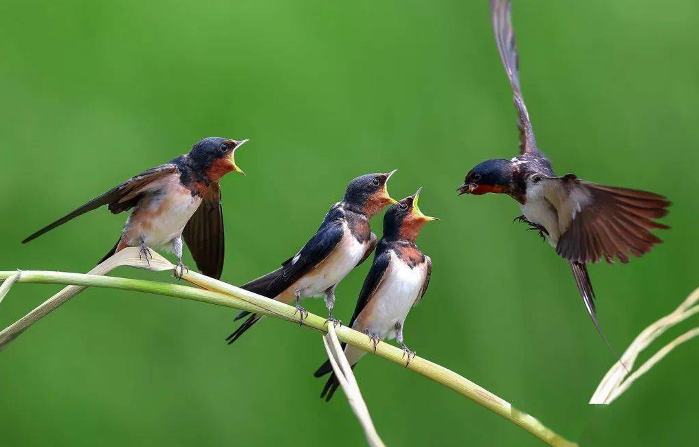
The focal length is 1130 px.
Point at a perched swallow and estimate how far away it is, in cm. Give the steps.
Pixel: (172, 207)
Opposite edges: (22, 242), (242, 171)
Size in pixels = sqrt((242 - 22)^2 + (242 - 171)^2) = 231 px
Actual size ≈ 14.0 cm
Depth = focal length * actual size / size in pixels = 1130 * 14.0 / 231 = 68.5 cm
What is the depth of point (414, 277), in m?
0.814
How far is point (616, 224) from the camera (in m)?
0.576
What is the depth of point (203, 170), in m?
0.660
